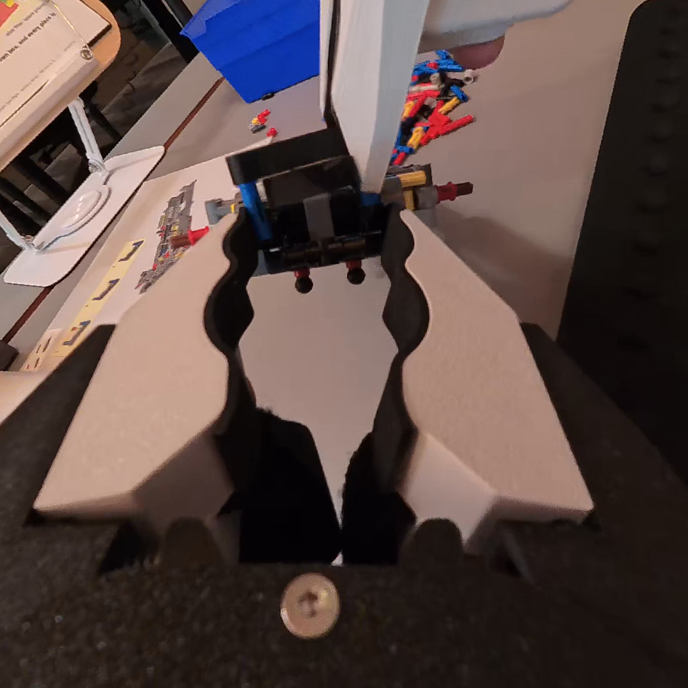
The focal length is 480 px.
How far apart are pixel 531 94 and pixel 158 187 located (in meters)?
0.387

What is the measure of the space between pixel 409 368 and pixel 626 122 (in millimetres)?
228

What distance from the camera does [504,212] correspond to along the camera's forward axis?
26.1 cm

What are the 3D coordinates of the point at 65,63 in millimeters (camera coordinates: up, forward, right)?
(285, 433, -284)

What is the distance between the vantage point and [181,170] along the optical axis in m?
0.498

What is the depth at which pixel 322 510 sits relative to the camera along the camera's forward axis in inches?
7.81

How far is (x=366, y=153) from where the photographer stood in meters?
0.117

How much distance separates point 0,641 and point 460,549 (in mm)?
51

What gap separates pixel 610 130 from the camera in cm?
23.5

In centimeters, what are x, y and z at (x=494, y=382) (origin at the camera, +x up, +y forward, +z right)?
(-0.6, 8.4, 2.5)

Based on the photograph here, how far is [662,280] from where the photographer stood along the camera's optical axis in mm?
184

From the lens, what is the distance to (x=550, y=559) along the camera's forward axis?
0.209 feet

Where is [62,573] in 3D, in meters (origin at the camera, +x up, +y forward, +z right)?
(-0.026, 0.059, -0.033)

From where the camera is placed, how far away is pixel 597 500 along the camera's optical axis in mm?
70

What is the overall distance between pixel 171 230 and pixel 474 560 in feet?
1.393

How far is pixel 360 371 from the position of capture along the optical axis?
0.251m
